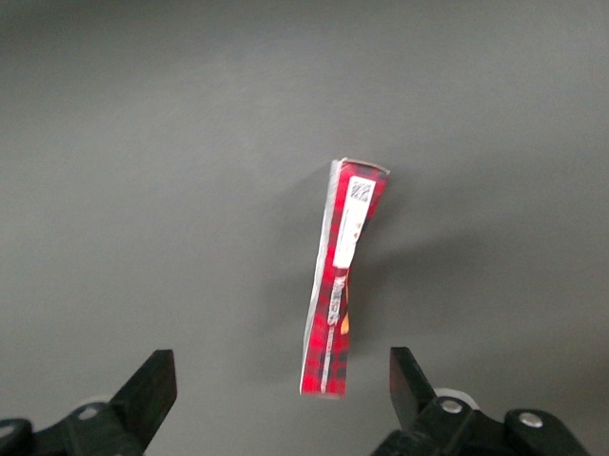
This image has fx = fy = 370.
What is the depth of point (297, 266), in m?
0.417
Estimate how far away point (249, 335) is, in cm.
43.4
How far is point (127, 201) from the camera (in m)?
0.405
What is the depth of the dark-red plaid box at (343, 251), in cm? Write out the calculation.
Real size ≈ 20.4 cm
Edges: (315, 393), (361, 162)
Size in pixels = √((361 − 315)² + (393 − 162)²) = 236 px
Depth = focal length × real size / size in pixels = 370 × 20.4 / 236 = 32.0 cm
